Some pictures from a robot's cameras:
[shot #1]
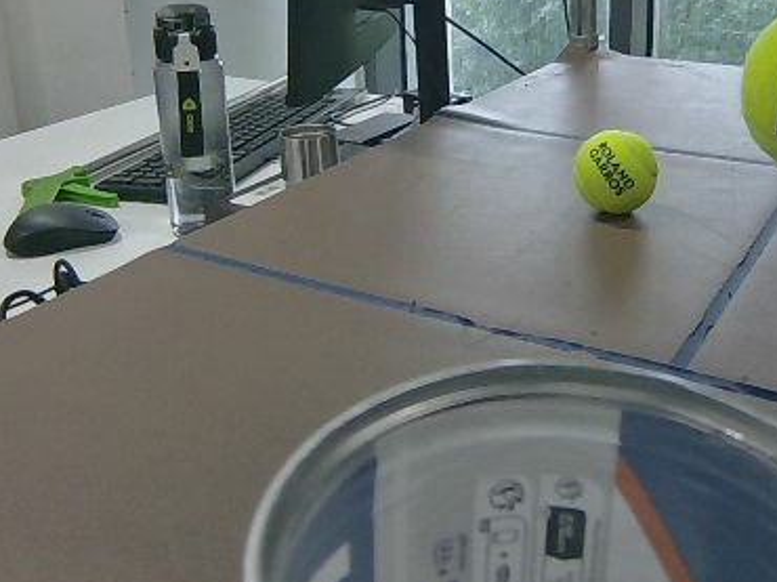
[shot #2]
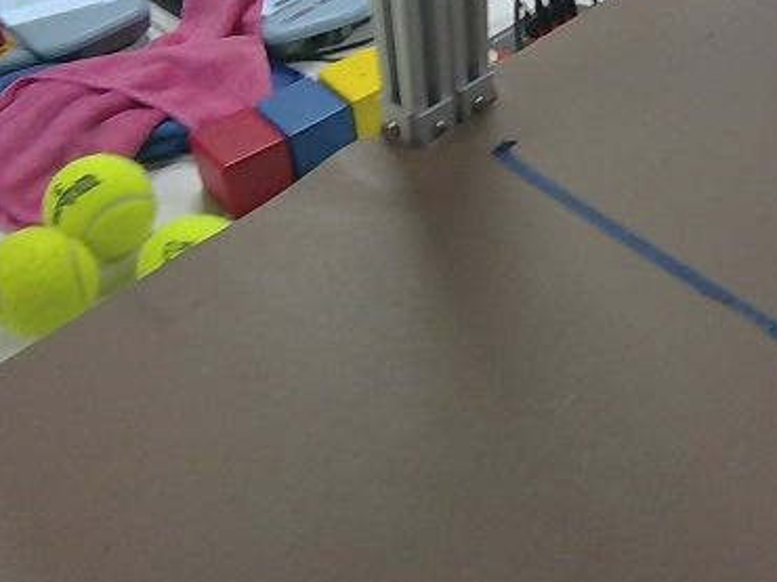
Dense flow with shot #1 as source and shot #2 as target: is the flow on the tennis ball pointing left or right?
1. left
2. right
1
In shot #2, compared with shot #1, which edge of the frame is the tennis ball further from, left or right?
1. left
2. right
2
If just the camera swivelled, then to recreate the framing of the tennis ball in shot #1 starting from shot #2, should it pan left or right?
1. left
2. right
1
